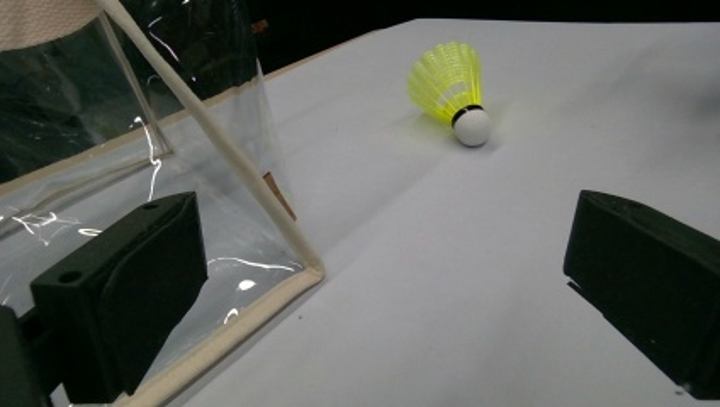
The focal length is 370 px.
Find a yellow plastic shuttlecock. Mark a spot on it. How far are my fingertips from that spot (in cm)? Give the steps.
Where the fingertips would meet: at (391, 228), depth ≈ 11.4 cm
Yellow plastic shuttlecock: at (444, 78), depth ≈ 28.6 cm
Ahead = object depth − fingertip depth = 28.6 − 11.4 = 17.2 cm
Right of the fingertips ≈ 5.6 cm
Down from the fingertips ≈ -10.5 cm
Distance = √(ahead² + right² + down²) = √(17.2² + 5.6² + (-10.5)²) = 20.9 cm
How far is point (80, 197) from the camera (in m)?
0.301
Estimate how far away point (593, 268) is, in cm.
6.9
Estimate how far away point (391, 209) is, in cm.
23.4
